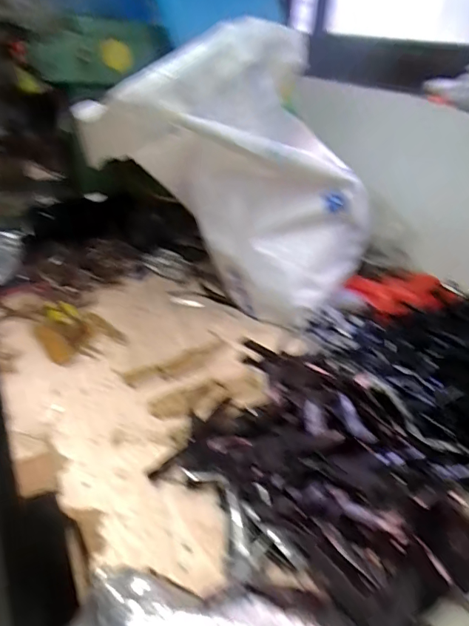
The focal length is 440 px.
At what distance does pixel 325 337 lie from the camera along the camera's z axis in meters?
0.825

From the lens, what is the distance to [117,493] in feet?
1.669

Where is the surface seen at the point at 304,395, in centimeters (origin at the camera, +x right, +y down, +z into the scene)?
(10.2, 12.0, 64.4)

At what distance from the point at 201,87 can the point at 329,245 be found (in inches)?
13.24

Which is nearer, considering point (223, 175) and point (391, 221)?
point (223, 175)

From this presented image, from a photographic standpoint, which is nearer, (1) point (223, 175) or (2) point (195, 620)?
(2) point (195, 620)

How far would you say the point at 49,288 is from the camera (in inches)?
33.66

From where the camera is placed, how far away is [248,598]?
0.408 metres

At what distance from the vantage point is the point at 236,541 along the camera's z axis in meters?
0.457

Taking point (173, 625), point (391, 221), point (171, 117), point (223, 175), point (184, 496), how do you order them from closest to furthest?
1. point (173, 625)
2. point (184, 496)
3. point (171, 117)
4. point (223, 175)
5. point (391, 221)

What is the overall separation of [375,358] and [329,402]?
159mm

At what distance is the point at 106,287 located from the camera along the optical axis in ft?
2.972

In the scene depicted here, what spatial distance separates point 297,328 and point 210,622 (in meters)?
0.519

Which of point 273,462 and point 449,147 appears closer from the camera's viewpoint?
point 273,462

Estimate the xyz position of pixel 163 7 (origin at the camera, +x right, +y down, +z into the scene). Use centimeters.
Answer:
(-13.2, -57.1, 82.7)

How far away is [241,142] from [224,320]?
1.092 ft

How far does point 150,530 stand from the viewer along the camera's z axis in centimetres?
47.5

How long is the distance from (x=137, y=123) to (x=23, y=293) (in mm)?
413

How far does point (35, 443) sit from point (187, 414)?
0.651 feet

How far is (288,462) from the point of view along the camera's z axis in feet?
1.710

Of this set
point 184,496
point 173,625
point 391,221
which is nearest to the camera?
point 173,625

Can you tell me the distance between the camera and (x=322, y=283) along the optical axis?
0.809 metres

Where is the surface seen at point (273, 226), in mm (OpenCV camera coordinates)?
(70, -158, 801)
